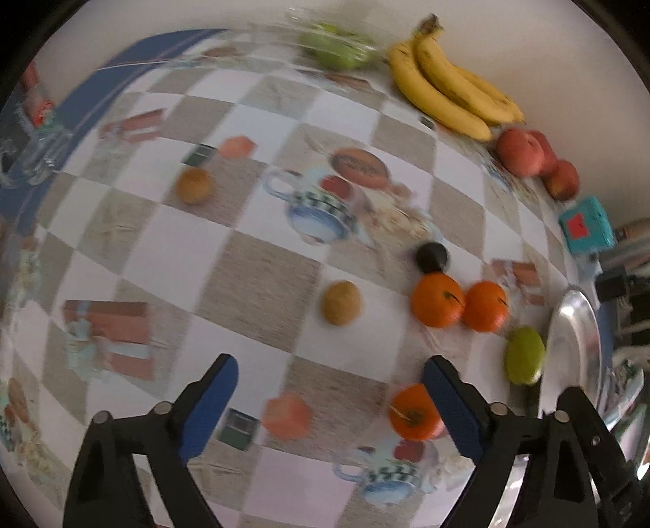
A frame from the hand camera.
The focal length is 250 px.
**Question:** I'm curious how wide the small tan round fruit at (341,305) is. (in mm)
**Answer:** 25

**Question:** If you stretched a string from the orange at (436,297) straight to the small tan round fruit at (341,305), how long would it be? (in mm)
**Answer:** 61

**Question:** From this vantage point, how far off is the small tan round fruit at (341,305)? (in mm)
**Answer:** 140

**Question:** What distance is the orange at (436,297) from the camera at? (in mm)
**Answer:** 147

